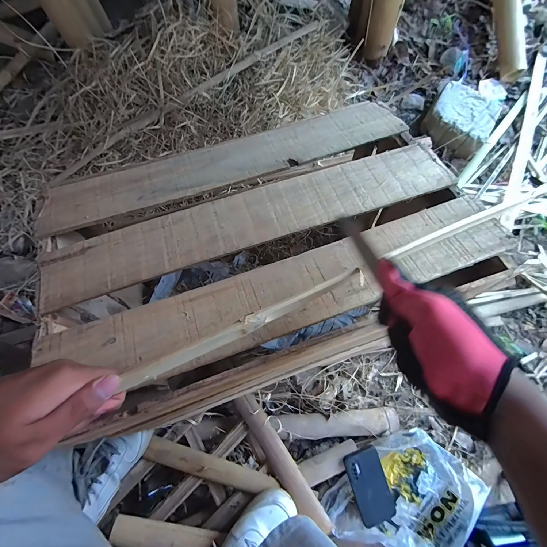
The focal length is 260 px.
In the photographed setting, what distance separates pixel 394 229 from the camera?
0.357 meters

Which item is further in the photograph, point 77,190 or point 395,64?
point 395,64

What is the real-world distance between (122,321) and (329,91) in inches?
35.51

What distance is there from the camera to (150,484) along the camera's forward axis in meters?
0.593

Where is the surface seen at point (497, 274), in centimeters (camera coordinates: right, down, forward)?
(28.2, 0.1, 33.3)

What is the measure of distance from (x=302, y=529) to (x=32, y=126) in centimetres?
129.0

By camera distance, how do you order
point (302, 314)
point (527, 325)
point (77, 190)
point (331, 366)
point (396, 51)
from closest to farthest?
1. point (302, 314)
2. point (77, 190)
3. point (331, 366)
4. point (527, 325)
5. point (396, 51)

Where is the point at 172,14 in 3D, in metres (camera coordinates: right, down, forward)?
(-0.283, -0.723, 0.739)

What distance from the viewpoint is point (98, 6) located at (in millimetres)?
864

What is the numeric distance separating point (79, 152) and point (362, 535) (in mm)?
1231

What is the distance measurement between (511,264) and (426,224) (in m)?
0.110

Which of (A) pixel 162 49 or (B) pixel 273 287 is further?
(A) pixel 162 49

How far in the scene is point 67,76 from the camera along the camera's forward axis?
80.6 centimetres

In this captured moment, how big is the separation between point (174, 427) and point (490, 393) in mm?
597

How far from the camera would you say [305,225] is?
0.361 m

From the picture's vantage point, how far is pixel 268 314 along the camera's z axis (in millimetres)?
253

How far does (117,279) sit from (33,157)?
2.721ft

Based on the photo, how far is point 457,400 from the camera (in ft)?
0.632

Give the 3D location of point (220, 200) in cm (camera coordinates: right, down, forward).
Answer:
(-7.6, -10.5, 38.2)

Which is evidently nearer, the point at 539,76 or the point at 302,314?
the point at 302,314

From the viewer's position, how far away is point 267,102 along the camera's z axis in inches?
30.59

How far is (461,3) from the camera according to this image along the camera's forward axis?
1044mm

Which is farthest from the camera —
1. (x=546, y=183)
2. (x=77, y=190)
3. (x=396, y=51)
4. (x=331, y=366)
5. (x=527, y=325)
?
(x=396, y=51)
